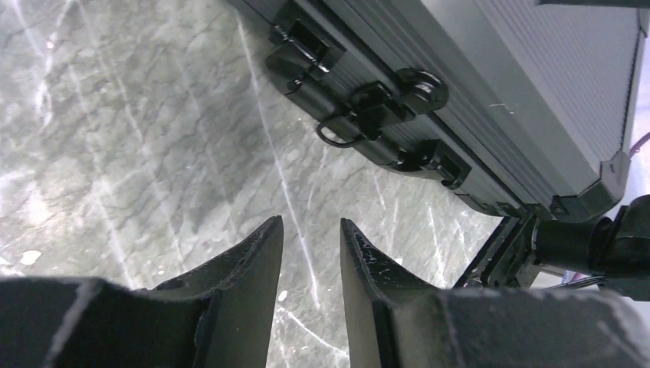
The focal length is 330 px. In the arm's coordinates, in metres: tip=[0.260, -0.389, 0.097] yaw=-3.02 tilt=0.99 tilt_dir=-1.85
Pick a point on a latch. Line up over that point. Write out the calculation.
Latch: at (357, 116)
Going straight down, the gripper lands at: (253, 211)
Offset right in the image ≈ 0.047 m
Offset up in the image ≈ 0.059 m
Image right, in the arm's axes = (cos(yaw), sin(yaw)) = (cos(-3.02), sin(-3.02)) = (-0.993, -0.121)
Image up, in the arm's axes = (-sin(yaw), cos(yaw)) = (0.121, -0.993)
Move = offset right × image right + offset up × image up = 0.047 × (-0.993, -0.121) + 0.059 × (0.121, -0.993) = (-0.040, -0.064) m
New position = tip + move = (0.260, -0.389) + (-0.040, -0.064) = (0.220, -0.453) m
Length of the move = √((-0.040)² + (-0.064)²) = 0.075 m
Already lined up (within 0.02 m)? 0.075 ≥ 0.02, so no
